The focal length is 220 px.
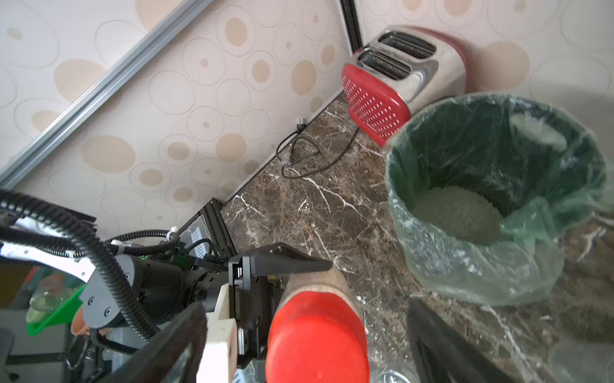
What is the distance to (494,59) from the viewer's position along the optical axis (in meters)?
0.457

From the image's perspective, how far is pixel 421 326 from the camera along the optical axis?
3.21 inches

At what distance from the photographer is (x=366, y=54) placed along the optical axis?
51.3 cm

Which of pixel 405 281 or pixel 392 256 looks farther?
pixel 392 256

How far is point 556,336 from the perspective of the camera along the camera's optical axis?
0.330m

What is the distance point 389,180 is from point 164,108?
0.593 m

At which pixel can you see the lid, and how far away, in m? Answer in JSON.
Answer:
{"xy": [315, 339], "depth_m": 0.128}

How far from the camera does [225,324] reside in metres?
0.159

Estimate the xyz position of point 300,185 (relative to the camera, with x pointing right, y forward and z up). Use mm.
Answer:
(-18, 664, 14)

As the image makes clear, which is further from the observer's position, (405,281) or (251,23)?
(251,23)

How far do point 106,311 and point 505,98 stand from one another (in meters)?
0.473

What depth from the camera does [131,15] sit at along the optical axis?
441mm

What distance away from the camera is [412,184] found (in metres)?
0.392

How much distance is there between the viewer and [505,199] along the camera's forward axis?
37.4cm

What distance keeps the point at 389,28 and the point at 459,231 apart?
456 mm

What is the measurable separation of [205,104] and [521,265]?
0.706 m

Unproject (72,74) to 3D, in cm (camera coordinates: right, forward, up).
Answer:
(-48.3, 44.2, 22.3)

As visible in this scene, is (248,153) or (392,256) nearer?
(392,256)
